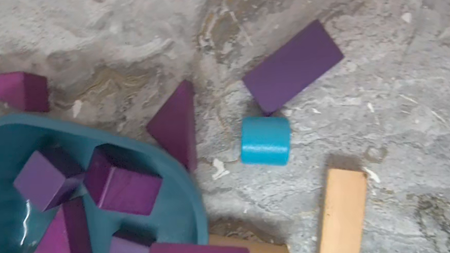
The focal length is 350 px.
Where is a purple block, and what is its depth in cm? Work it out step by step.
Pixel: (302, 60)
Endpoints: (254, 97), (330, 38)
Size in the image = √((330 - 254)² + (97 - 38)²) = 96 px
True size ≈ 6.0 cm
Distance = focal length · true size / size in the image = 350 · 6.0 / 96 = 21.9 cm
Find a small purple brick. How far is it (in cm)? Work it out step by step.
Pixel: (123, 189)
Endpoints: (87, 170), (157, 195)
Size in the image = √((157 - 87)² + (195 - 170)²) = 74 px
True size ≈ 5.2 cm
Distance = focal length · true size / size in the image = 350 · 5.2 / 74 = 24.6 cm
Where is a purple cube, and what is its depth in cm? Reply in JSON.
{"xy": [51, 174], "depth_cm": 24.0}
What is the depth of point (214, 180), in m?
0.251
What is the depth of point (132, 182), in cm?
24.2
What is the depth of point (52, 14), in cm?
27.1
